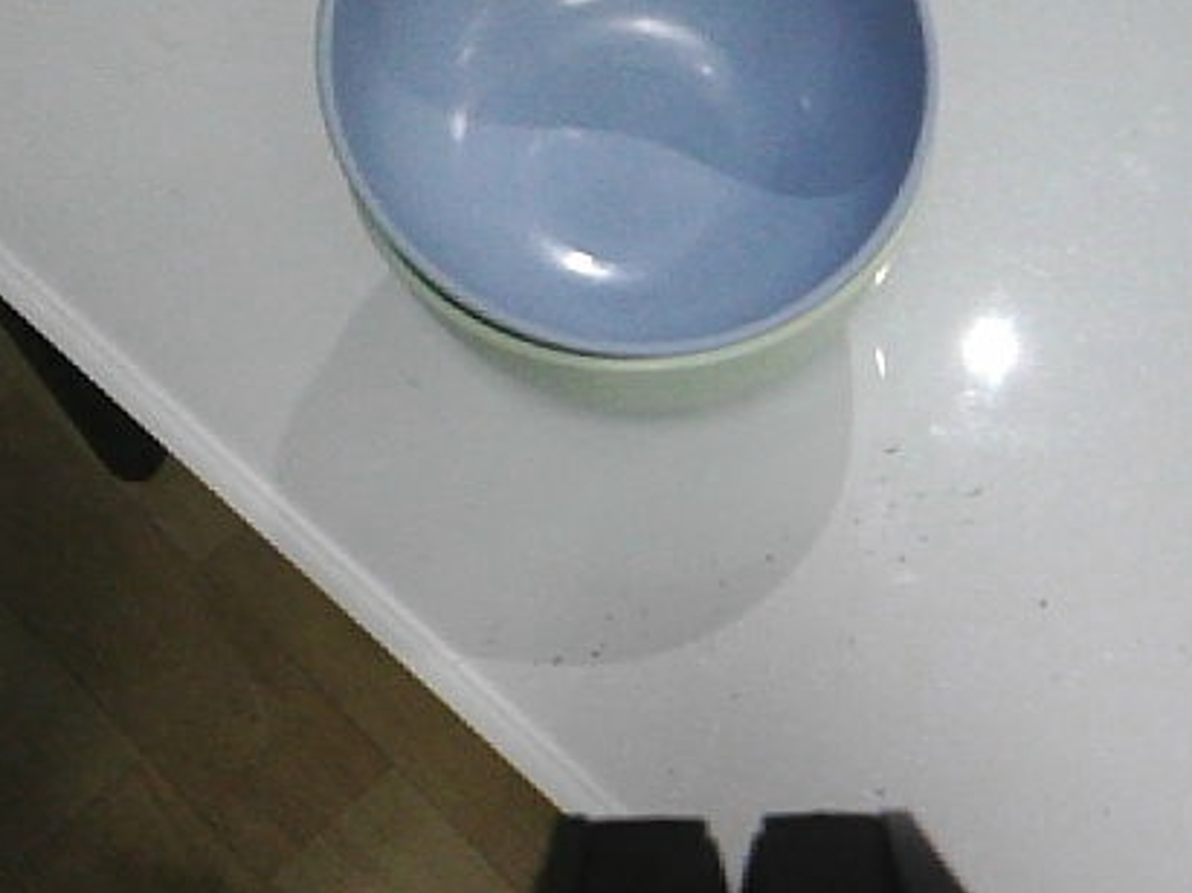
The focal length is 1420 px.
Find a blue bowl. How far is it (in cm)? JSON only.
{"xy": [627, 97], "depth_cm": 37.1}
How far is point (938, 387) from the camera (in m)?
0.367
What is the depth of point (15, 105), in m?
0.401
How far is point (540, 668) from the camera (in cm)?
33.6
